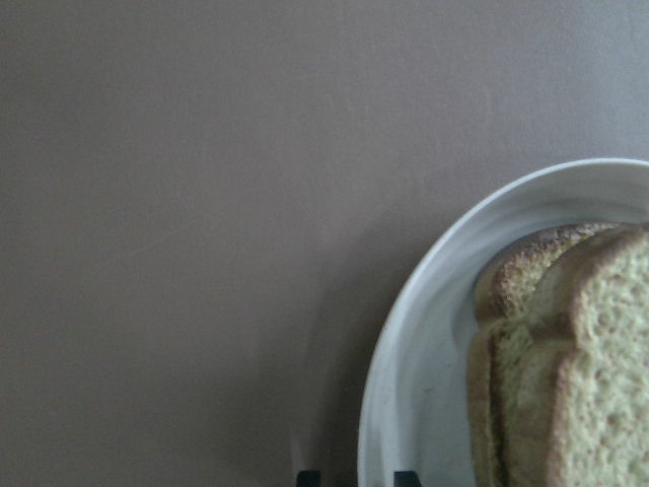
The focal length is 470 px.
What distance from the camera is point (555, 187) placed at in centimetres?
17.6

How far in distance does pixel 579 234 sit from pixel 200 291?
0.136 m

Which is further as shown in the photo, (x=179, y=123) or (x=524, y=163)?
(x=524, y=163)

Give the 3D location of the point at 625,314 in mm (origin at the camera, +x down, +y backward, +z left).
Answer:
(18, -127, -81)

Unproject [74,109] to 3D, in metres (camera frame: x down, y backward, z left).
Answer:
(-0.046, -0.158, 0.084)

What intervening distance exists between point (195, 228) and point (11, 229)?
5.7 cm

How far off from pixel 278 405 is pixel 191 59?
0.413ft

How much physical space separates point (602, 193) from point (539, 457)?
0.106m

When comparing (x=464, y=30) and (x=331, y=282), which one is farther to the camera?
(x=464, y=30)

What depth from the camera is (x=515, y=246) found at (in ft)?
0.559

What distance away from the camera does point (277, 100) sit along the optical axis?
0.173 meters

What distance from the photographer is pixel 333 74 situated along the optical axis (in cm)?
17.9

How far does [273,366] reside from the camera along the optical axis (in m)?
0.164

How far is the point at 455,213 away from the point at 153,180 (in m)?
0.112

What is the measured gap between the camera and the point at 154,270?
6.27 inches

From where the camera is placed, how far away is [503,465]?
0.148 m

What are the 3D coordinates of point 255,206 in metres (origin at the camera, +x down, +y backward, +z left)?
(-0.014, -0.168, 0.025)

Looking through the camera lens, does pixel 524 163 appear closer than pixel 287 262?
No

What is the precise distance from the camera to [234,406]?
0.526ft

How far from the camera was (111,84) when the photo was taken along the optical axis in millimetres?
162
